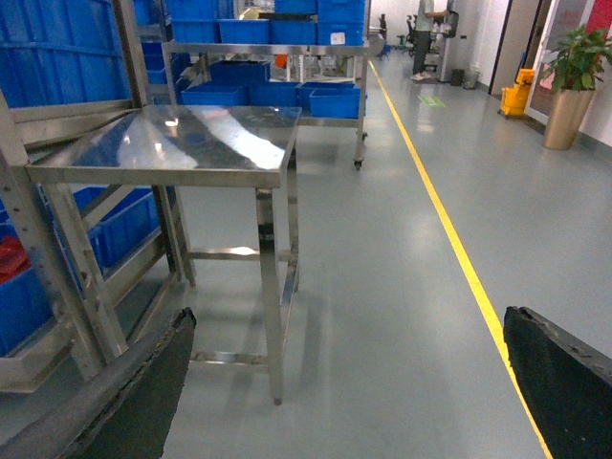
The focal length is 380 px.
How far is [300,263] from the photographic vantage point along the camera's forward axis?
1.91 m

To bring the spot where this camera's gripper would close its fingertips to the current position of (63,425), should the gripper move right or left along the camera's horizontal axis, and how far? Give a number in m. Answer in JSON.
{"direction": "left", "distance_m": 0.049}

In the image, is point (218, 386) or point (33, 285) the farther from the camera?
point (218, 386)

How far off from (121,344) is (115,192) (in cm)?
44.8

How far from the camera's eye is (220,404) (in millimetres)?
1215

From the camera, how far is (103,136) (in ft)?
3.33

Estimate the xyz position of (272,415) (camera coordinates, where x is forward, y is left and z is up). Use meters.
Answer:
(1.183, 0.125, -0.547)

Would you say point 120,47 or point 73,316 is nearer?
point 73,316

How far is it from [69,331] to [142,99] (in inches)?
31.21

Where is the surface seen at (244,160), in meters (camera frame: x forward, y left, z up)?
(0.860, 0.153, 0.175)

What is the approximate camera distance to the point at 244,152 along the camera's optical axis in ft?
2.98

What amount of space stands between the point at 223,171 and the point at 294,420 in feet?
2.61

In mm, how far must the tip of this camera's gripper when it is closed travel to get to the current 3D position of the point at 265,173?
720

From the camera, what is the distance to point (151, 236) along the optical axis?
1589mm

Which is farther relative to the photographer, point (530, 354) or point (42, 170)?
point (42, 170)

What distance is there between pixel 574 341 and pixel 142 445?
0.10m

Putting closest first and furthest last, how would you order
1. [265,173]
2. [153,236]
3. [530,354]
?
[530,354] < [265,173] < [153,236]

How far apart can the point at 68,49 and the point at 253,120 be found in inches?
21.30

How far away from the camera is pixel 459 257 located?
1.98m

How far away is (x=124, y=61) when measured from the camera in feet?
4.11

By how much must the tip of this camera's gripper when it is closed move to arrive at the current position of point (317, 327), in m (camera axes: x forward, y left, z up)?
(1.417, -0.012, -0.330)

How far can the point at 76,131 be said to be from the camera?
3.274ft

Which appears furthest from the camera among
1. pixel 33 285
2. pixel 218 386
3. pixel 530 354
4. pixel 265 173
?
pixel 218 386

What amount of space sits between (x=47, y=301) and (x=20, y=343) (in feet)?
0.40

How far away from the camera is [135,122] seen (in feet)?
3.72

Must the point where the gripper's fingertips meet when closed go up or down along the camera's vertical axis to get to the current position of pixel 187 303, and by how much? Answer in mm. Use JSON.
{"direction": "down", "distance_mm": 255}

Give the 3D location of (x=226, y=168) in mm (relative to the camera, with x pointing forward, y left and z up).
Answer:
(807, 181, 146)
